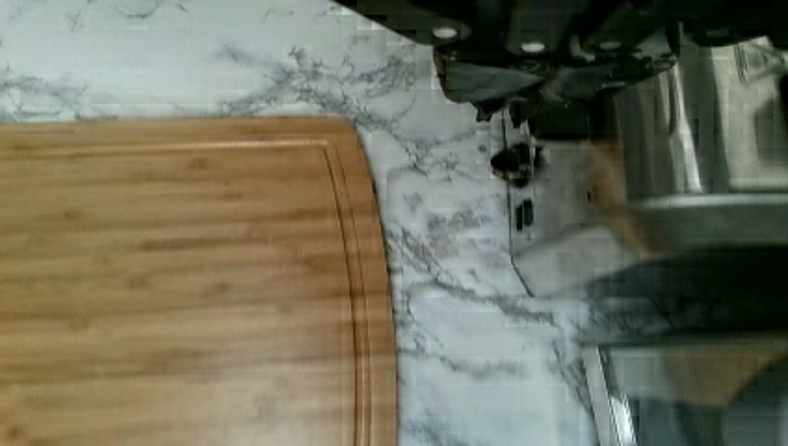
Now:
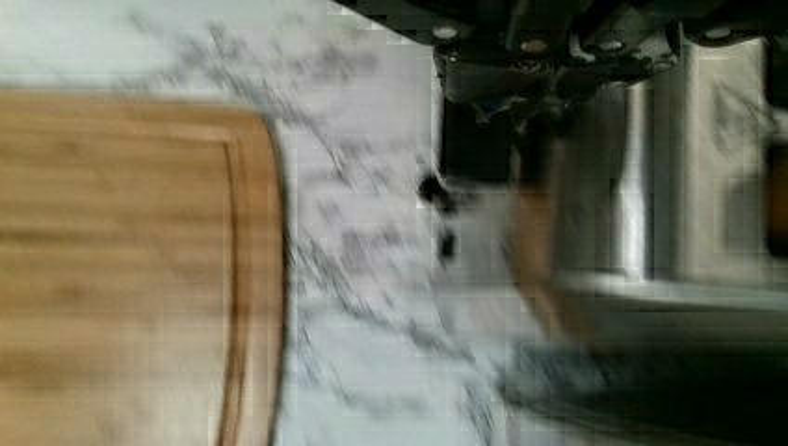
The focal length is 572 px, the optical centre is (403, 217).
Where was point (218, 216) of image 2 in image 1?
[327, 211]
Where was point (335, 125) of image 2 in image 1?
[407, 125]
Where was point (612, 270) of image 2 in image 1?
[680, 191]
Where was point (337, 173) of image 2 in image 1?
[414, 167]
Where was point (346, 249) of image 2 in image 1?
[432, 233]
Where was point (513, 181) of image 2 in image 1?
[587, 136]
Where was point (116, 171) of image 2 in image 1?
[240, 185]
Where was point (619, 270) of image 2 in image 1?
[686, 190]
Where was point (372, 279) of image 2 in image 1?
[458, 257]
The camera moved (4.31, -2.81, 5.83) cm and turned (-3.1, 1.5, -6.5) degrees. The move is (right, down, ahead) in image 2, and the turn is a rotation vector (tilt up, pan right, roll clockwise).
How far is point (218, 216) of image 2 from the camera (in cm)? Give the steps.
Same point in image 1: (327, 211)
Lens distortion: small
With the camera's turn undone = (327, 211) rotated by (3.1, -1.5, 6.5) degrees = (314, 171)
Parallax in x = 314 − 218 = 96 px
Pixels from centre = 314 − 403 = -89 px
Depth = (focal length × move right − pixels from centre × move ahead) / parallax = (572 × 4.31 − (-89) × 5.83) / 96 = (2465.32 − (-518.87)) / 96 = 2984.19 / 96 = 31.1 cm
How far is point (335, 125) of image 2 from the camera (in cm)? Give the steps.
Same point in image 1: (407, 125)
Lens distortion: small
With the camera's turn undone = (407, 125) rotated by (3.1, -1.5, 6.5) degrees = (404, 93)
Parallax in x = 404 − 335 = 69 px
Pixels from centre = 404 − 403 = 1 px
Depth = (focal length × move right − pixels from centre × move ahead) / parallax = (572 × 4.31 − 1 × 5.83) / 69 = (2465.32 − 5.83) / 69 = 2459.49 / 69 = 35.6 cm
